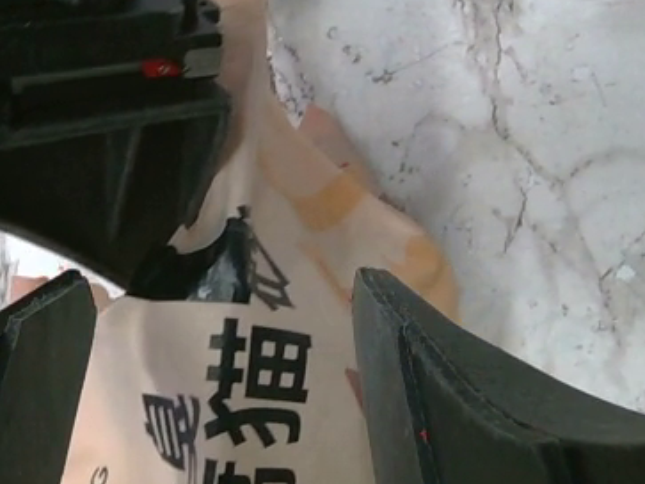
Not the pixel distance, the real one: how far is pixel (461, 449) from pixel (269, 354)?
The distance is about 9.0 centimeters.
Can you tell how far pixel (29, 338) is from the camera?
Its depth is about 10.3 centimeters.
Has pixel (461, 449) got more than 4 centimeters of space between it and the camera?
yes
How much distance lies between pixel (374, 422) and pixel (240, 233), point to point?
6.0 centimeters
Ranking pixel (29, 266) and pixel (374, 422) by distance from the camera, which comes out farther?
Pixel (29, 266) is further away.
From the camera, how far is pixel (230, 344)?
Maybe 16.0 centimeters.
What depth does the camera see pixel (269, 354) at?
Close to 16.5 centimeters.
